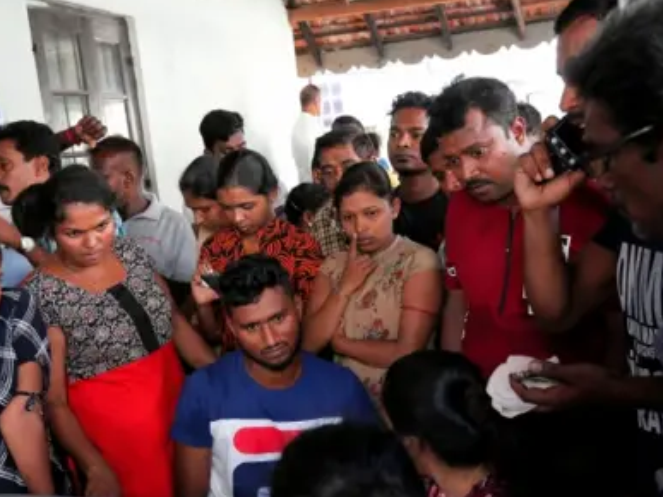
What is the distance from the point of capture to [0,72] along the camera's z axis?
4086mm

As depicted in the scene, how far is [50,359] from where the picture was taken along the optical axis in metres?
2.12

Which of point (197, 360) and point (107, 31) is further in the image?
point (107, 31)

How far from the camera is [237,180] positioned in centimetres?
267

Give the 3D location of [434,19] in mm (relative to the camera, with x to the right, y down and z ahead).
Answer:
(1259, -2785, 10425)

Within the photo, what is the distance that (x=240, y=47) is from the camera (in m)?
7.55

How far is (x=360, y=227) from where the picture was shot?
2.46 meters

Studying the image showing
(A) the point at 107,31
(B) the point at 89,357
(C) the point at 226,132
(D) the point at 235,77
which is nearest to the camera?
(B) the point at 89,357

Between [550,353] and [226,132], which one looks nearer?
[550,353]

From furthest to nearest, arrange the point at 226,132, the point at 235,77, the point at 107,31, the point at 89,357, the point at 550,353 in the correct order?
the point at 235,77, the point at 107,31, the point at 226,132, the point at 89,357, the point at 550,353

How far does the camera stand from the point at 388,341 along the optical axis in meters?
2.34

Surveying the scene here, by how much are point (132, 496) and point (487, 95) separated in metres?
1.48

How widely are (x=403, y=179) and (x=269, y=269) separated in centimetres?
119

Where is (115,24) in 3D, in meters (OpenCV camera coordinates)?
(-1.35, -1.40, 5.44)

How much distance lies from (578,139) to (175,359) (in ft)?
4.73

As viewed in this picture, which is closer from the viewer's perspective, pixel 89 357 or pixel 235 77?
pixel 89 357

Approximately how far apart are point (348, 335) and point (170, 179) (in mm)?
3623

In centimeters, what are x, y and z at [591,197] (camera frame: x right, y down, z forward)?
(61, -12, 198)

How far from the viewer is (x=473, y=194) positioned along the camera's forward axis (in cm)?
207

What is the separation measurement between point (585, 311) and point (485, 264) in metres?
0.29

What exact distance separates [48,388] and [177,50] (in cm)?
447

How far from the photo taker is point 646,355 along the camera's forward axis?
152 centimetres

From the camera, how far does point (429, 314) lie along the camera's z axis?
2.33 m
